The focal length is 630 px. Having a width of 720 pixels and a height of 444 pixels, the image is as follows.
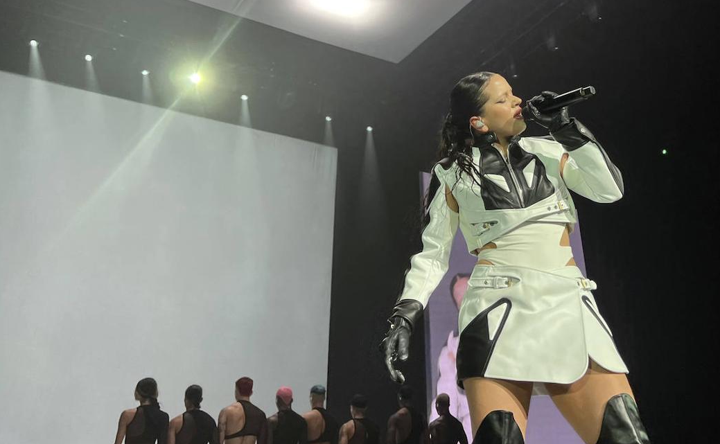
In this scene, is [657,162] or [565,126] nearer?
[565,126]

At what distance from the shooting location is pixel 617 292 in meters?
4.80

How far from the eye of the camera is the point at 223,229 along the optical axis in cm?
671

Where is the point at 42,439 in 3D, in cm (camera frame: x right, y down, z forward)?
(-274, 188, 546)

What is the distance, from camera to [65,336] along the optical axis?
580cm

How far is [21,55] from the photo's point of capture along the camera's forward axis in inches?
252

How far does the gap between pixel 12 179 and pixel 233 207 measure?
2098mm

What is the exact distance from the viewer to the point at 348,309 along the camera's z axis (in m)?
7.15

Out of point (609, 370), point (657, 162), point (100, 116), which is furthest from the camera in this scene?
point (100, 116)

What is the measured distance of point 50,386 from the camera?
562 centimetres

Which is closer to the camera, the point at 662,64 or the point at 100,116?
the point at 662,64

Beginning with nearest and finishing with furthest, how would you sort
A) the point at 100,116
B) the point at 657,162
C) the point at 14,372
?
the point at 657,162 → the point at 14,372 → the point at 100,116

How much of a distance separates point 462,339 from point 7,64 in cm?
614

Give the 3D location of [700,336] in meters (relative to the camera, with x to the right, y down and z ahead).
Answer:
(2.22, 0.75, 4.11)

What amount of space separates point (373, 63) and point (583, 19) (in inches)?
103

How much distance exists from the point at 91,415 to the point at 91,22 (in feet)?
12.8

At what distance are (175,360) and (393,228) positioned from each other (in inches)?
117

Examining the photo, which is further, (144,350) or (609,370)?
(144,350)

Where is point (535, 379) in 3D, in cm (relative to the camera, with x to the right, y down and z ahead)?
(47, 42, 169)

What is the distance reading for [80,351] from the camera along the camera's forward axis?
5.81 meters

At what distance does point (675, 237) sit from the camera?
14.5 ft

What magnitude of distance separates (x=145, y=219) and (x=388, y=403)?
328 centimetres

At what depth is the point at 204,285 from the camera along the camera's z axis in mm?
6467
